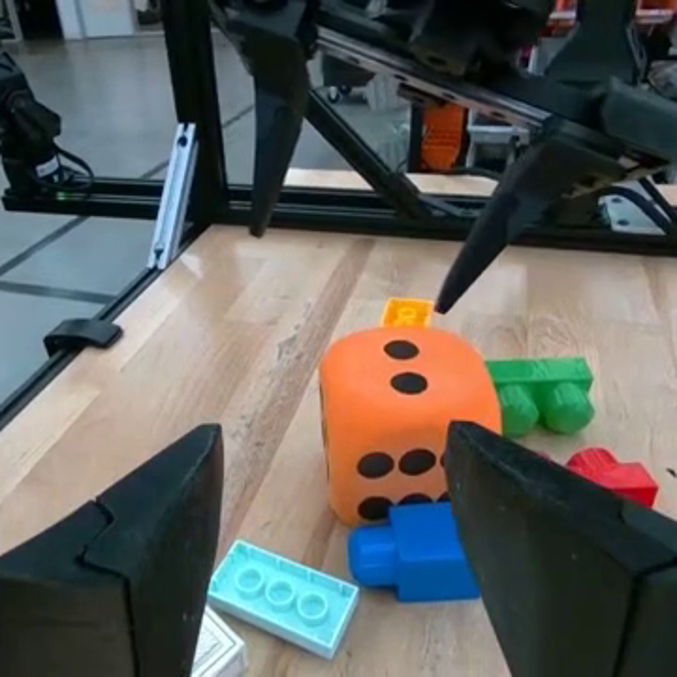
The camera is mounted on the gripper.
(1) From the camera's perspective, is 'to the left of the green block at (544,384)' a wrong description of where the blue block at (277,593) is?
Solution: no
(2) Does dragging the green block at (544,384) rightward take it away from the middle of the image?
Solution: yes
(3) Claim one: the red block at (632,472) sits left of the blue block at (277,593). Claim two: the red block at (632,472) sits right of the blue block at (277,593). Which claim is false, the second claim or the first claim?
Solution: the first claim
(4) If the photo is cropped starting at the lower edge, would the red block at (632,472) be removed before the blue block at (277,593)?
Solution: no
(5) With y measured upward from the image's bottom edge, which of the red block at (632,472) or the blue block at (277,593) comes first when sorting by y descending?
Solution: the red block
